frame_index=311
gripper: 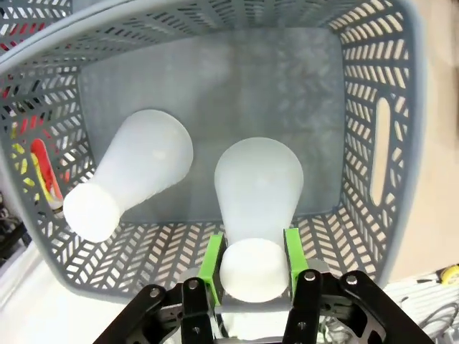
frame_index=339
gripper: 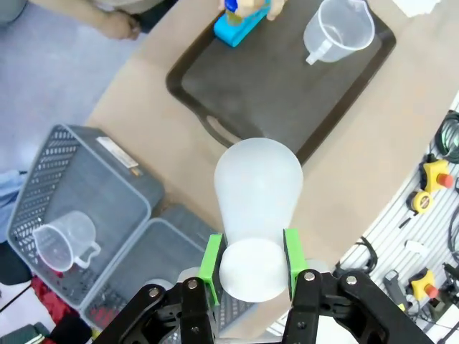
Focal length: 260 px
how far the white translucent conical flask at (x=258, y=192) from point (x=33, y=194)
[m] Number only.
0.473
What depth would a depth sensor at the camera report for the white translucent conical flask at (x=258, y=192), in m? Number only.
0.180
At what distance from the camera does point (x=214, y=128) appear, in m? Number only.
0.463
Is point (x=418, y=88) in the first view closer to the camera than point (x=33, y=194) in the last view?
yes
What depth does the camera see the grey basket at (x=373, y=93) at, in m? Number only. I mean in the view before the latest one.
0.169
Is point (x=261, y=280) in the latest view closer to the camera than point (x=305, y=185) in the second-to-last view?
yes
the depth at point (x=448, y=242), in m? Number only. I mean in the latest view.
0.649
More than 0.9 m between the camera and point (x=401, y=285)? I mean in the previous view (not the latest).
no
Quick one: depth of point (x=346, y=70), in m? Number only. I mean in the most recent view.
0.437
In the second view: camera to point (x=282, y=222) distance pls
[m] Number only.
0.162
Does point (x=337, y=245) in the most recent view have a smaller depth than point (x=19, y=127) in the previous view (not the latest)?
no
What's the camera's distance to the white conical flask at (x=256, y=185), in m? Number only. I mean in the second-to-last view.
0.186
